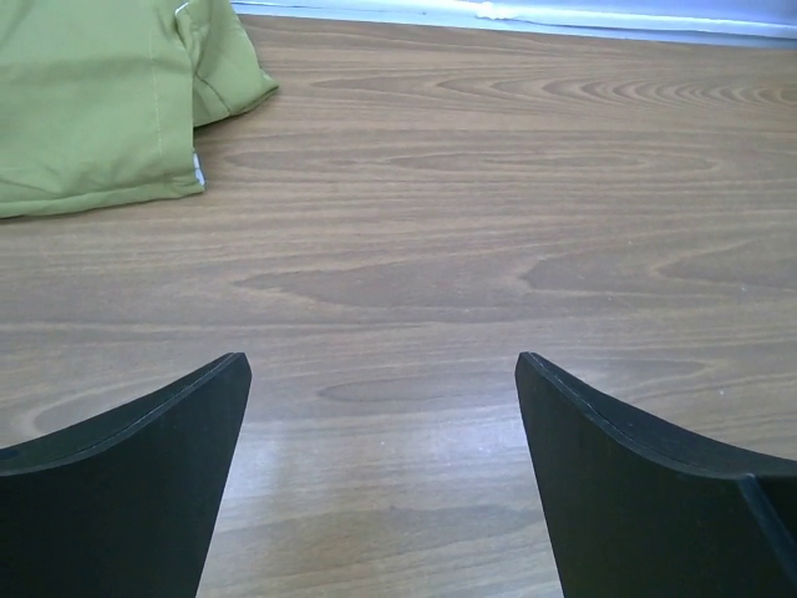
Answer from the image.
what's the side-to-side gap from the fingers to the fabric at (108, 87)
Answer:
Close to 0.164 m left.
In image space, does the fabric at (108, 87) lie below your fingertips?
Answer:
No.
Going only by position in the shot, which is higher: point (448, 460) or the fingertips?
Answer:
The fingertips are higher in the shot.
